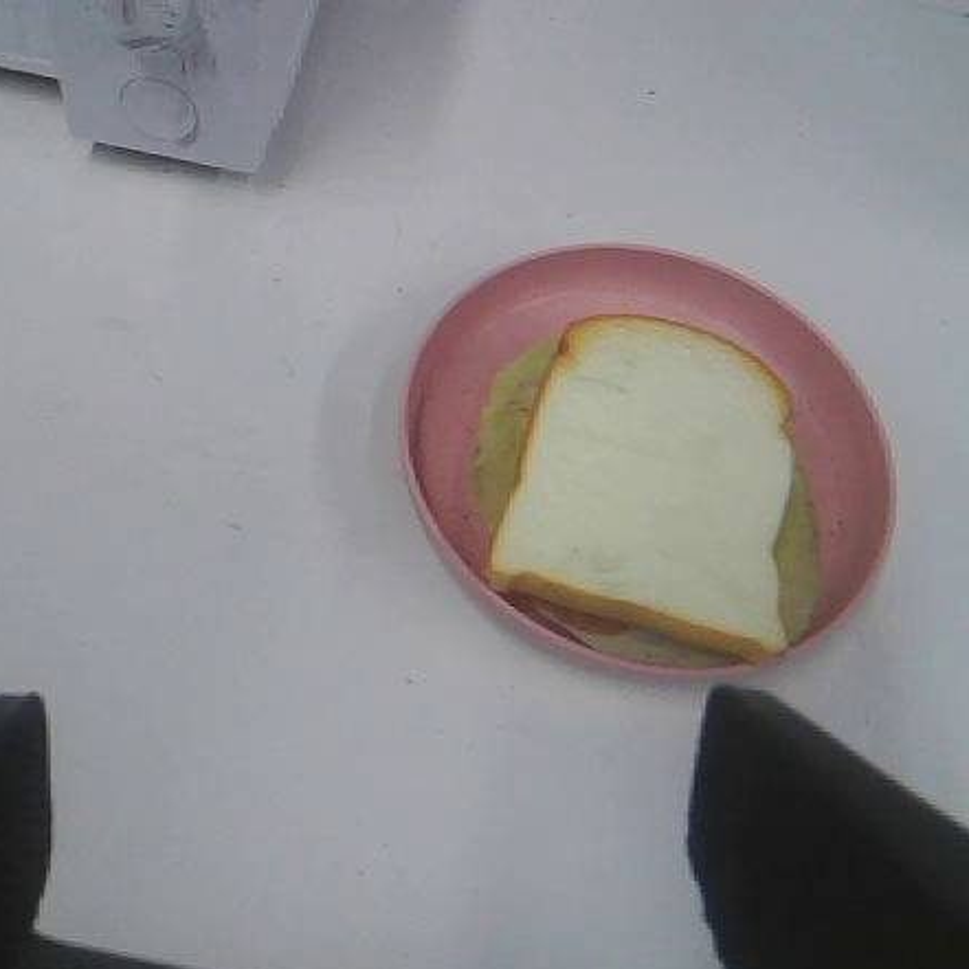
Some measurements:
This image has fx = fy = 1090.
**If the shallow round pink plate seen at (528,302) were slid to the round button seen at (161,110), which way would it move in the image, down or up?**
up

**For the shallow round pink plate seen at (528,302) to end up at the round button seen at (161,110), does it shift right or left?**
left

**Would the round button seen at (161,110) be too wide for fingers opened to 60 mm?**
No

